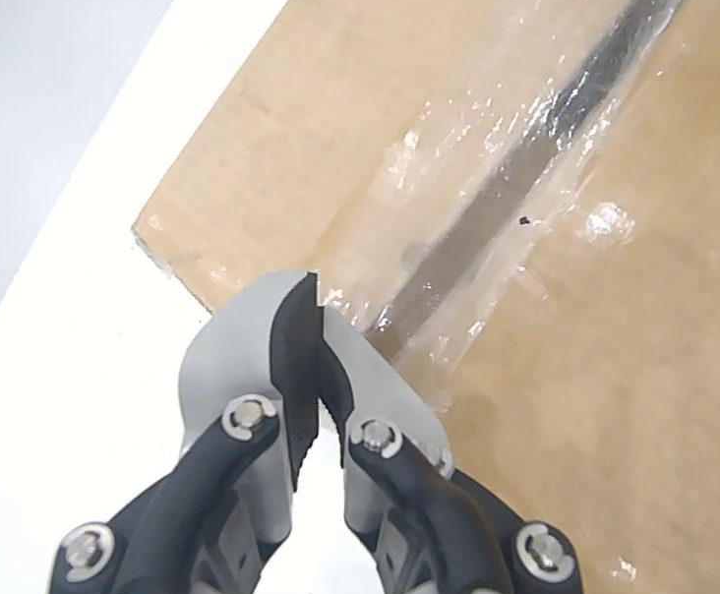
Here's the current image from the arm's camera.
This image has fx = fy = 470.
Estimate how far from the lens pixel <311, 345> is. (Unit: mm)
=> about 111 mm
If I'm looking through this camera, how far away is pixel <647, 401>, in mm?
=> about 133 mm
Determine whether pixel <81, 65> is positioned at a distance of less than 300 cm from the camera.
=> yes
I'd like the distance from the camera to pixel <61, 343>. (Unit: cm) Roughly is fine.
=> about 39 cm
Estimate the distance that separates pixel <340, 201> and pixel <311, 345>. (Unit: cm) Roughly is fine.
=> about 6 cm
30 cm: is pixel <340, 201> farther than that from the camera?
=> no
